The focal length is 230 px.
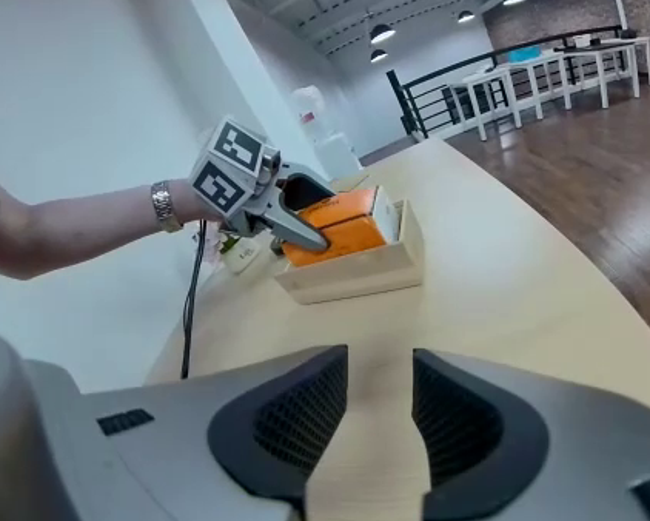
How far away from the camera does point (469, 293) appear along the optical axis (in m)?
0.246

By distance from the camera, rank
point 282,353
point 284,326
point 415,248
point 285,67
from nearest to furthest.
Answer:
1. point 415,248
2. point 282,353
3. point 284,326
4. point 285,67

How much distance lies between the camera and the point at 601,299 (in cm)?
12.6

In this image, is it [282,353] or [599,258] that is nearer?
[282,353]

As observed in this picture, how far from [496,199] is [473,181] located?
0.330 ft

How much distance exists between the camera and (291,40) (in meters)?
2.966

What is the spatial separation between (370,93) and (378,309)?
5289 mm

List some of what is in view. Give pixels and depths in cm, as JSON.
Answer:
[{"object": "wooden container", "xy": [355, 278], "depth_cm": 33.9}]

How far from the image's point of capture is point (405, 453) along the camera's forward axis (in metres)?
0.174

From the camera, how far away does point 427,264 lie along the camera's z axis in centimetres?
32.5

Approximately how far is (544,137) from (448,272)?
233.7cm

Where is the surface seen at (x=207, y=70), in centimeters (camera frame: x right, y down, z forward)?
(-66.4, -92.8, 96.4)

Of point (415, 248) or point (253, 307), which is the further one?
point (253, 307)

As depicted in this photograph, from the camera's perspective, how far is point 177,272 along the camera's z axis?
797 millimetres

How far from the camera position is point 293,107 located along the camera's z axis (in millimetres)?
1548

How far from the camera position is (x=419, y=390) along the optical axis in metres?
0.096

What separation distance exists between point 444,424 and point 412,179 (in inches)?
23.57

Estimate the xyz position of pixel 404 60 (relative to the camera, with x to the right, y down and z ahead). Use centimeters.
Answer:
(141.2, -416.1, 363.4)
